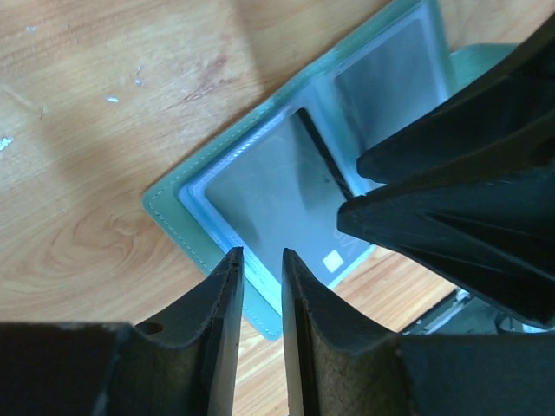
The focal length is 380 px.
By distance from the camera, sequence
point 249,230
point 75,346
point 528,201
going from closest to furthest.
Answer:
point 75,346
point 528,201
point 249,230

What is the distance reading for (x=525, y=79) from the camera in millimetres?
125

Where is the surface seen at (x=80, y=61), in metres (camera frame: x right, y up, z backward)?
(-0.064, 0.047, -0.119)

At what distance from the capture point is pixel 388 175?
6.86 inches

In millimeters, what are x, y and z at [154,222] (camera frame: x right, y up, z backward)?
(-49, -6, -149)

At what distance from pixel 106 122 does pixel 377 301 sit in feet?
0.611

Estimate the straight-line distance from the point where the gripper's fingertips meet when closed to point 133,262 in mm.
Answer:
53

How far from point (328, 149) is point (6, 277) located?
0.135 meters

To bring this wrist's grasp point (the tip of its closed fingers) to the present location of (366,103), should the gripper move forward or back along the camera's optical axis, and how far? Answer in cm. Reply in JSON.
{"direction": "forward", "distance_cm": 2.1}

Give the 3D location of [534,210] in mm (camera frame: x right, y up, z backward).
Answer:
(75, -1, -111)

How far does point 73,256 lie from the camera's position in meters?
0.138

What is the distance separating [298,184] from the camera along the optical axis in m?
0.165

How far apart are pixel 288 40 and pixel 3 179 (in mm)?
115

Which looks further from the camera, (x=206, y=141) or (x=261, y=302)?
(x=261, y=302)

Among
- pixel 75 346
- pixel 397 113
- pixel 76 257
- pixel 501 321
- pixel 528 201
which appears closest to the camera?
pixel 75 346

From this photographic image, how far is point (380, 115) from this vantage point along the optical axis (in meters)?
0.177

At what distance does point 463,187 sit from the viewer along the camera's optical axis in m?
0.113

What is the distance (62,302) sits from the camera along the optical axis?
0.466 ft

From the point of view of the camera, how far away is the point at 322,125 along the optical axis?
16.3cm

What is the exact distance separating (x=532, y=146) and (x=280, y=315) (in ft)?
0.426

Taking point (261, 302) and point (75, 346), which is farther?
point (261, 302)

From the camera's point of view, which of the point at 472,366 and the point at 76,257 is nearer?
the point at 472,366

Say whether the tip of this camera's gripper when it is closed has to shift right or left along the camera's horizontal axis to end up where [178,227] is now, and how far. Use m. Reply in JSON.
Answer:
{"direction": "left", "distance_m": 0.034}

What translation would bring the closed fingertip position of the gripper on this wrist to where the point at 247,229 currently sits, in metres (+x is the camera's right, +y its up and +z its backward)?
(-0.007, 0.010, -0.012)

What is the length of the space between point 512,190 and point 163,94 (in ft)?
0.383

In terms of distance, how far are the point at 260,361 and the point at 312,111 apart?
136 mm

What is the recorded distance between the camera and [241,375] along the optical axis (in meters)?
0.202
